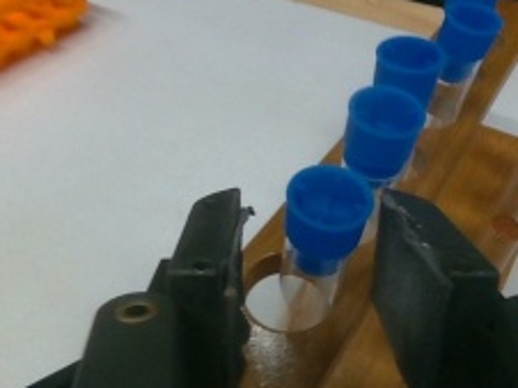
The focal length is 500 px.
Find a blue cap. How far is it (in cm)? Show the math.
Pixel: (388, 115)
Edges: (349, 118), (412, 146)
Apparent span = √((412 - 349)² + (146 - 118)²) = 69 px
Physical span ≈ 1.3 cm
Distance from the camera = focal length × physical span / apparent span = 500 × 1.3 / 69 = 9.4 cm
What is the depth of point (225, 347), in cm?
7.7
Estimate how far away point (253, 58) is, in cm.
36.3
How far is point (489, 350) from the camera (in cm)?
7.2
